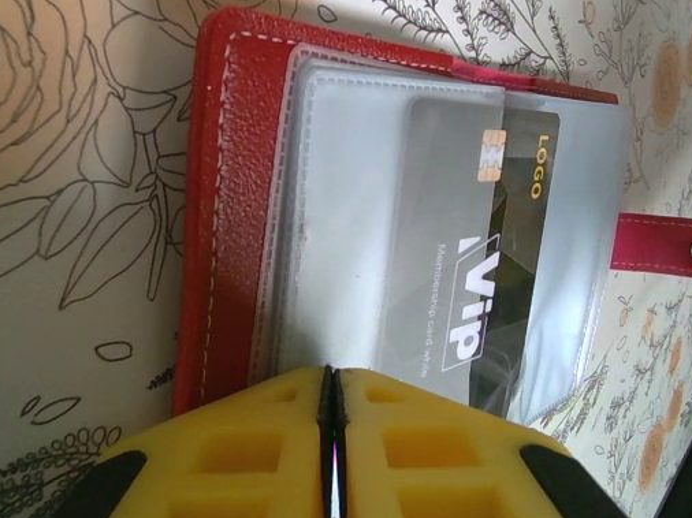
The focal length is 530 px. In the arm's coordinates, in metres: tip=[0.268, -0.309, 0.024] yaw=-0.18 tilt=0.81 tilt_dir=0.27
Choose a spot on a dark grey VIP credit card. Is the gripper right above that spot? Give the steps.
Dark grey VIP credit card: pixel (476, 167)
Spot straight below the gripper: (295, 372)
Error right in the image ≈ 0.035 m
Error up in the image ≈ 0.038 m
Image right, in the arm's axes = (cos(yaw), sin(yaw)) = (cos(-0.18), sin(-0.18)) = (0.984, -0.179)
Image up, in the arm's axes = (-sin(yaw), cos(yaw)) = (0.179, 0.984)
Move = error right × image right + error up × image up = 0.035 × (0.984, -0.179) + 0.038 × (0.179, 0.984) = (0.041, 0.031) m
Target = tip + move = (0.268, -0.309) + (0.041, 0.031) = (0.309, -0.278) m
Length of the move = √(0.041² + 0.031²) = 0.051 m
Lined up (within 0.02 m)? 0.051 ≥ 0.02, so no
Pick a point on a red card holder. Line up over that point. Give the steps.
Red card holder: pixel (245, 45)
Spot straight below the gripper: (295, 372)
Error right in the image ≈ -0.019 m
Error up in the image ≈ 0.058 m
Image right, in the arm's axes = (cos(yaw), sin(yaw)) = (cos(-0.18), sin(-0.18)) = (0.984, -0.179)
Image up, in the arm's axes = (-sin(yaw), cos(yaw)) = (0.179, 0.984)
Move = error right × image right + error up × image up = -0.019 × (0.984, -0.179) + 0.058 × (0.179, 0.984) = (-0.008, 0.060) m
Target = tip + move = (0.268, -0.309) + (-0.008, 0.060) = (0.260, -0.249) m
Length of the move = √((-0.008)² + 0.060²) = 0.061 m
Lined up before moving (within 0.02 m)? 0.061 ≥ 0.02, so no
